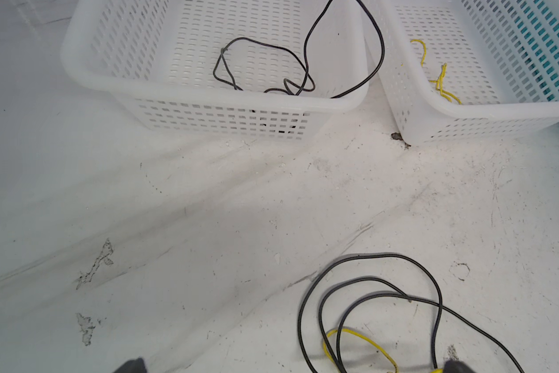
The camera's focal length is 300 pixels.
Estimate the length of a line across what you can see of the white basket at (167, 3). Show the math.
Physical span ≈ 26.4 cm
Edge pixels: (63, 43), (364, 43)
Apparent span = 364 - 63 = 301 px
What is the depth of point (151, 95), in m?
0.24
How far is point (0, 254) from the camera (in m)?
0.27
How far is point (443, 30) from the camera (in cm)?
49.2
